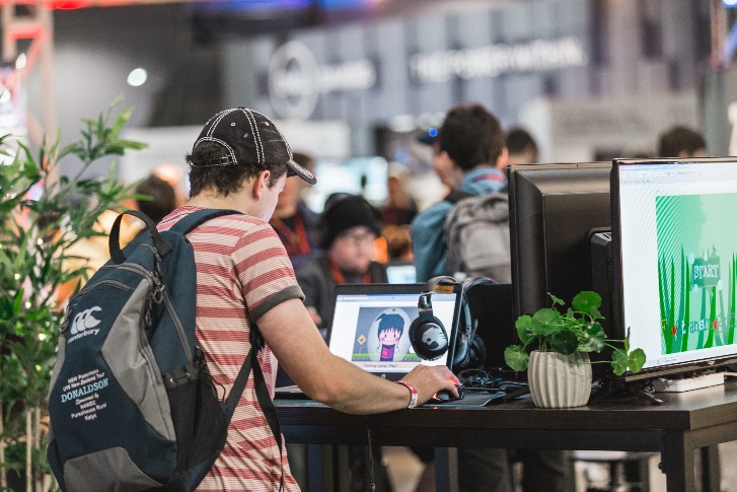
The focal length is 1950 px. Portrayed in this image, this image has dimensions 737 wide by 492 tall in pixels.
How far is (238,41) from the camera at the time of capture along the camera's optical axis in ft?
89.2

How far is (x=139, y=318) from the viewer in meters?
3.46

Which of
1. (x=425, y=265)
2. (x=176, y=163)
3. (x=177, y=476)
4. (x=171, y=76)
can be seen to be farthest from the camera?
(x=171, y=76)

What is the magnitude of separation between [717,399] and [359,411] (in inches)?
28.8

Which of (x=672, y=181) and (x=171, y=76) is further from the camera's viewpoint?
(x=171, y=76)

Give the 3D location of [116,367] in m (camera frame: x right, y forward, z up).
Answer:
(-0.44, 3.43, -0.21)

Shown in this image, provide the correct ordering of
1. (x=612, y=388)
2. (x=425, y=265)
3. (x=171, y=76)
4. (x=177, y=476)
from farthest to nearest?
(x=171, y=76) → (x=425, y=265) → (x=612, y=388) → (x=177, y=476)

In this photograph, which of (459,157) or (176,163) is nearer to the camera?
(459,157)

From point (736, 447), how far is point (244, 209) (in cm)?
704

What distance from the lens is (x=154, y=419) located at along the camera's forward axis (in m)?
3.40

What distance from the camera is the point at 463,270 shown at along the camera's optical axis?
623 centimetres

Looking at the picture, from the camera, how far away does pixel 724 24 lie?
373 inches

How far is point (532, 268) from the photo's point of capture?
14.2 feet

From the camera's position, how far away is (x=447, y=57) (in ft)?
77.5

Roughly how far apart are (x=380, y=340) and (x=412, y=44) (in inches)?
770

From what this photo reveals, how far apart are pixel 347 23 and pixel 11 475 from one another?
825 inches

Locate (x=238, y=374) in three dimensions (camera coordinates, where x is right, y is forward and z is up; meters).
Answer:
(-0.24, 3.65, -0.24)

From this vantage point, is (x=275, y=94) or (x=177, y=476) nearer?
(x=177, y=476)

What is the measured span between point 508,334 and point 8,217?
68.4 inches

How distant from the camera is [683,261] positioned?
13.6 feet

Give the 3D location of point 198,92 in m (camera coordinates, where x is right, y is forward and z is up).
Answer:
(-2.43, 27.73, 2.18)

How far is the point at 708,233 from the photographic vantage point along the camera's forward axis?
4259 millimetres

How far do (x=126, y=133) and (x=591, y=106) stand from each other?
305 inches
